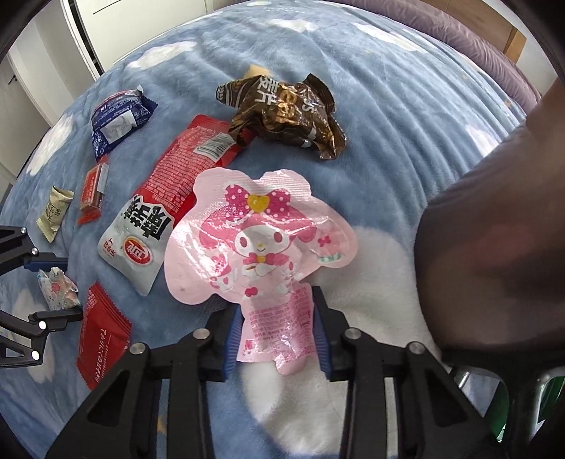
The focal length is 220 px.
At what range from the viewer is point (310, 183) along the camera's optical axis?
5.13 inches

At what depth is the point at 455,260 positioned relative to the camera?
87 mm

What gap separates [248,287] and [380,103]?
0.199 m

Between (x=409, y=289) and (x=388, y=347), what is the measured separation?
0.184 ft

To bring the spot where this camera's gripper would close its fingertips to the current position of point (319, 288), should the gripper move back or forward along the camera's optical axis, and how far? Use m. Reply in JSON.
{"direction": "back", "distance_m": 0.019}

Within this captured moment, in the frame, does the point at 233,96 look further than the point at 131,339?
Yes

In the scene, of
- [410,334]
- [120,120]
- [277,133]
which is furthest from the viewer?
[120,120]

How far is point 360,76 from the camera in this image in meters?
0.180

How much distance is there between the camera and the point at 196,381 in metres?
0.053

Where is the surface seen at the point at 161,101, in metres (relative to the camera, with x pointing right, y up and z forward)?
(-0.122, 0.144, 0.174)

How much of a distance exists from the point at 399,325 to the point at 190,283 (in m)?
0.116

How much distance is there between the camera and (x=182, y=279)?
9.8 centimetres

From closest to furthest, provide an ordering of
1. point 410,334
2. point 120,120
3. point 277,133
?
point 410,334, point 277,133, point 120,120

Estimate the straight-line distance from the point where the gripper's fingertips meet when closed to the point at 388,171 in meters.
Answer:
0.115

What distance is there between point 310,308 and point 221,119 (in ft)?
0.503

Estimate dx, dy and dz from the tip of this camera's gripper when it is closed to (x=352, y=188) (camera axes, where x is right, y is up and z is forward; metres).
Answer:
(0.048, 0.068, 0.002)

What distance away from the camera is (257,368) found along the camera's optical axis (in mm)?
102

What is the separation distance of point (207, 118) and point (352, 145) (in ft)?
0.390

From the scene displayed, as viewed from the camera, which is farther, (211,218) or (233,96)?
(233,96)

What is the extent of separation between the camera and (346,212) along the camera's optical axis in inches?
4.90

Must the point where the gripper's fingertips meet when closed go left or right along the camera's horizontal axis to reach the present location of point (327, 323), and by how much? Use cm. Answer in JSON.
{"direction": "right", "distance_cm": 2.1}

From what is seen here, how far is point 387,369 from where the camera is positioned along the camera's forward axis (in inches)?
2.39

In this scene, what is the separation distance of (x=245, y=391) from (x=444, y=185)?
0.209 metres

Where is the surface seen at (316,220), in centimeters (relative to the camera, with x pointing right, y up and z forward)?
(2.1, 0.9, 11.1)

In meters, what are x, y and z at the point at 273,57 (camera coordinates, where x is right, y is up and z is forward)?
(-0.003, 0.210, 0.191)

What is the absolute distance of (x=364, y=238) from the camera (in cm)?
11.9
